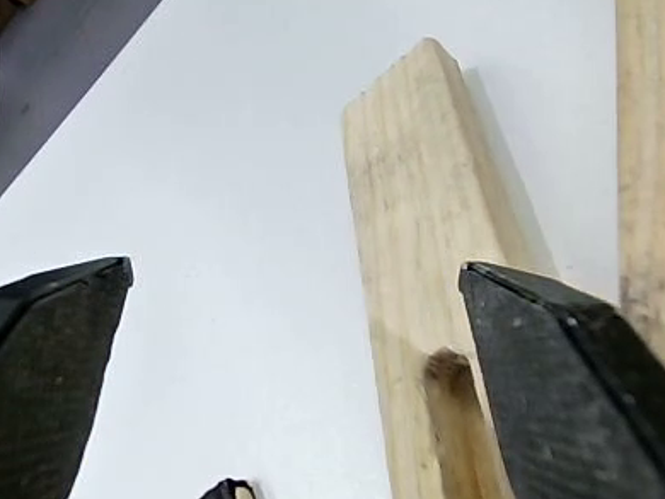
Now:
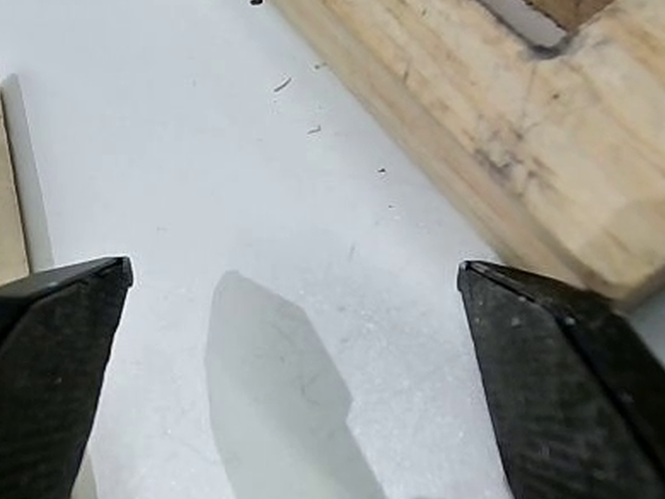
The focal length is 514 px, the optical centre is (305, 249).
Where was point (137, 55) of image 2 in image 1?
hidden
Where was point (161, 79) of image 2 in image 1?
out of view
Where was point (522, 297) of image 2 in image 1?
on the gripper
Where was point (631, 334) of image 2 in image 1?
on the gripper
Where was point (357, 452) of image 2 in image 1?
out of view
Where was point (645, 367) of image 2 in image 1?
on the gripper
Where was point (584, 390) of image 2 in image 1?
on the gripper
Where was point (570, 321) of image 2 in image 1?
on the gripper
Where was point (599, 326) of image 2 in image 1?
on the gripper
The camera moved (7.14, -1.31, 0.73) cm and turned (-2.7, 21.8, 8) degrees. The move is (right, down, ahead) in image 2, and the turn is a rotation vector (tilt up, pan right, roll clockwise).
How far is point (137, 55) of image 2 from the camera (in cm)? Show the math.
Match in image 1: hidden, so can't triangulate
Depth ≈ 14.3 cm
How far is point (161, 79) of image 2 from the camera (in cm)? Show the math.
Match in image 1: out of view, so can't triangulate
Depth ≈ 13.7 cm
